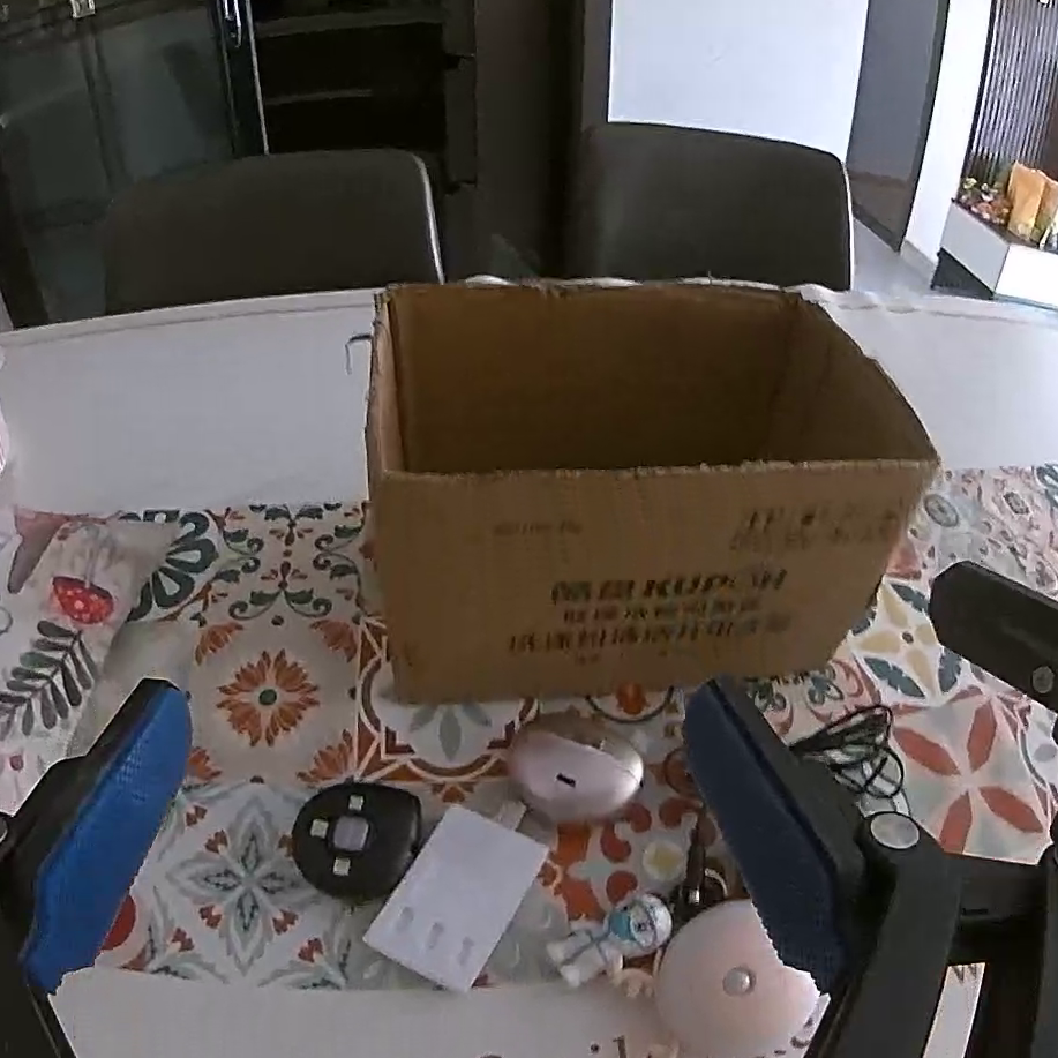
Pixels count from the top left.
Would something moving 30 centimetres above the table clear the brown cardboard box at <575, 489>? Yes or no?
yes
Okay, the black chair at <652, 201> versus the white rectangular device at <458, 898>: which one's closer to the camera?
the white rectangular device
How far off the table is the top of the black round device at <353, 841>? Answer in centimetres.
approximately 2.8 centimetres
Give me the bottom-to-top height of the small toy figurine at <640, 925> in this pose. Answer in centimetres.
approximately 2.8 centimetres
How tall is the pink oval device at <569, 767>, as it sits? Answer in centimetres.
approximately 3.1 centimetres
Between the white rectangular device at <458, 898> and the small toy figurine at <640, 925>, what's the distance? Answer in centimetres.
approximately 7.6 centimetres
